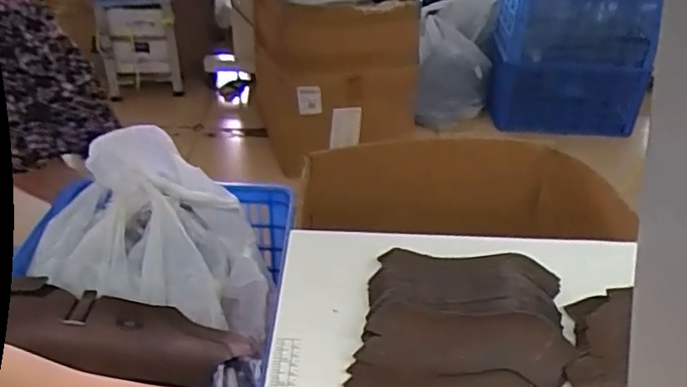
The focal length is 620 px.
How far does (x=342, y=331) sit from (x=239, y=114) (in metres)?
2.220

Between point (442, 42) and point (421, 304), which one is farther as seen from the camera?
point (442, 42)

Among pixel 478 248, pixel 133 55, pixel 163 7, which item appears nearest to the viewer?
pixel 478 248

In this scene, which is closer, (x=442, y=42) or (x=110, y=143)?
(x=110, y=143)

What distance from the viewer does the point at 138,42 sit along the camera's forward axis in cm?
234.5

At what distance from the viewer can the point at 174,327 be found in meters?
0.852

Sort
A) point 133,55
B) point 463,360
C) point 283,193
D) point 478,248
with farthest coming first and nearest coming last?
point 133,55 → point 283,193 → point 478,248 → point 463,360

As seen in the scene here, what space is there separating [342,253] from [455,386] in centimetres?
19.6

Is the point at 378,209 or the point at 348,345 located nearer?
the point at 348,345

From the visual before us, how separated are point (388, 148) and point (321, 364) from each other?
2.176ft

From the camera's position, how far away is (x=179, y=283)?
90.5 centimetres

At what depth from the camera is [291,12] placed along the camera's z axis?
6.229ft

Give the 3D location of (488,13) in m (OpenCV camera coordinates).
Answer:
(0.574, -0.713, 2.465)

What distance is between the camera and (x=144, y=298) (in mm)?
884

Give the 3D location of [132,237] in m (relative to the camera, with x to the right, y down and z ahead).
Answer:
(-0.317, 0.066, 0.930)

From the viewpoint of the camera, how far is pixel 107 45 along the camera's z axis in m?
2.365

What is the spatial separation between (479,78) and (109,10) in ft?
4.846

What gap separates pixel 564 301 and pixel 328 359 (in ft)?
0.782

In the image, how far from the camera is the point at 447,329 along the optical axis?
0.535 m

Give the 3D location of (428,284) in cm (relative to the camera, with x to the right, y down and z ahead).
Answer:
(8.1, 8.6, 58.5)

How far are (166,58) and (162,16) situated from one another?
24.2cm

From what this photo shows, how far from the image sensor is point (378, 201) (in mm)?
1184

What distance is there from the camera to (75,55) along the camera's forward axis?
1.237 m
